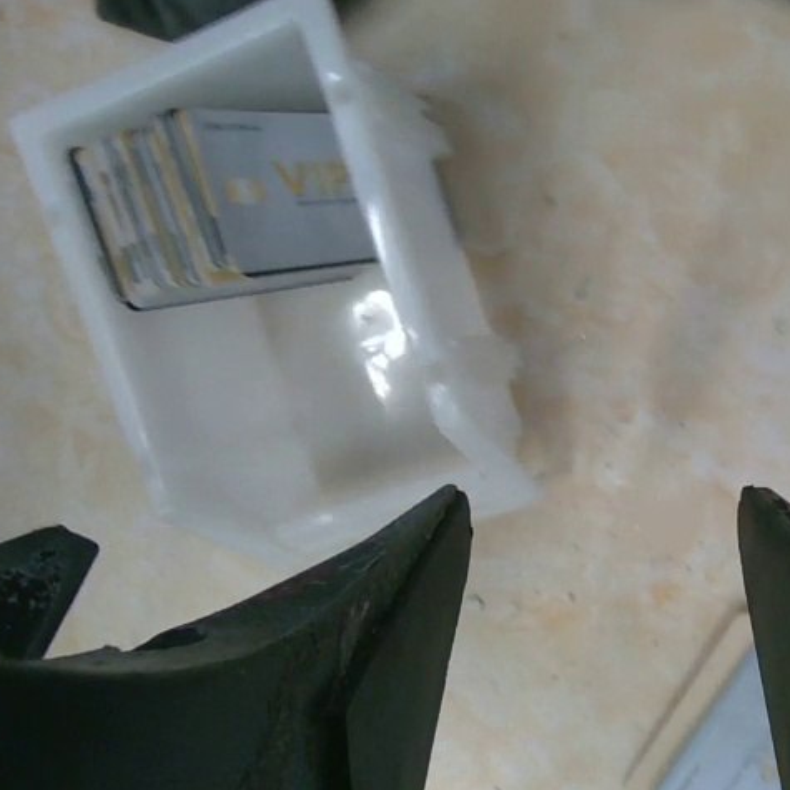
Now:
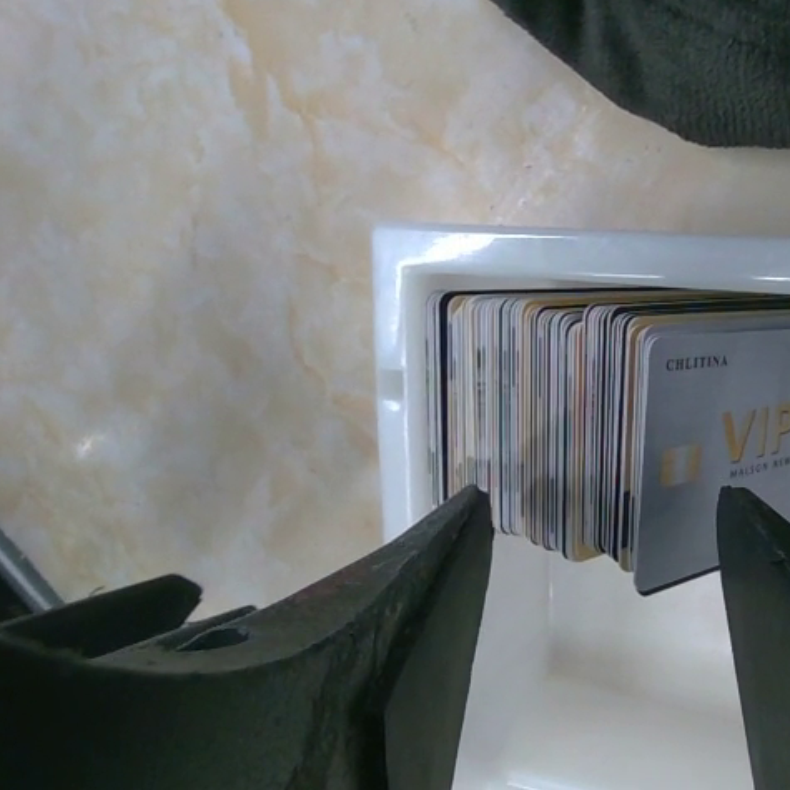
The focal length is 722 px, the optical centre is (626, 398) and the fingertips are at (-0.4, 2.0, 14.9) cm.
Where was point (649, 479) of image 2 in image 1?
[220, 200]
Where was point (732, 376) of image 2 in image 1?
[269, 138]
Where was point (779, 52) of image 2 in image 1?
out of view
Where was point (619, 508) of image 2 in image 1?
[213, 230]
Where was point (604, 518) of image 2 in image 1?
[209, 242]
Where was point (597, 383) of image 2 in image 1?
[174, 158]
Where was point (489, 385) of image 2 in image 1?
[116, 193]
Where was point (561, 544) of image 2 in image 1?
[194, 274]
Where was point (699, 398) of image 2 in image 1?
[244, 149]
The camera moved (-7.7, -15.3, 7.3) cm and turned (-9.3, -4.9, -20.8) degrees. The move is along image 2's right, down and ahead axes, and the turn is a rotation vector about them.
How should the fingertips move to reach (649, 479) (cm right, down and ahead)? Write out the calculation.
Same point in image 1: (220, 200)
Lens distortion: small
Corrected for the turn = (220, 200) rotated by (9.3, 4.9, 20.8) degrees = (389, -49)
Disparity in y = -49 - 479 = -528 px
Pixels from centre = -49 - 398 = -447 px
Depth = (focal length * move down - pixels from centre * move ahead) / disparity = (722 * (-15.3) - (-447) * 7.3) / (-528) = (-11046.6 - (-3263.1)) / (-528) = -7783.5 / (-528) = 14.7 cm
Right of the camera = (x - centre x) * depth / focal length = (649 - 626) * 14.7 / 722 = 0.5 cm
Down from the camera = (y - centre y) * depth / focal length = (479 - 398) * 14.7 / 722 = 1.6 cm
Offset = (right, down, depth) - fingertips = (0.5, 1.6, 14.7) - (-0.4, 2.0, 14.9) = (0.9, -0.4, -0.2) cm
Between the fingers? yes
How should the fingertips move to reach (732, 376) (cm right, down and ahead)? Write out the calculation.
Same point in image 1: (269, 138)
Lens distortion: small
Corrected for the turn = (269, 138) rotated by (9.3, 4.9, 20.8) degrees = (456, -99)
Disparity in y = -99 - 376 = -475 px
Pixels from centre = -99 - 398 = -497 px
Depth = (focal length * move down - pixels from centre * move ahead) / disparity = (722 * (-15.3) - (-497) * 7.3) / (-475) = (-11046.6 - (-3628.1)) / (-475) = -7418.5 / (-475) = 15.6 cm
Right of the camera = (x - centre x) * depth / focal length = (732 - 626) * 15.6 / 722 = 2.3 cm
Down from the camera = (y - centre y) * depth / focal length = (376 - 398) * 15.6 / 722 = -0.5 cm
Offset = (right, down, depth) - fingertips = (2.3, -0.5, 15.6) - (-0.4, 2.0, 14.9) = (2.7, -2.5, 0.7) cm
Between the fingers? no
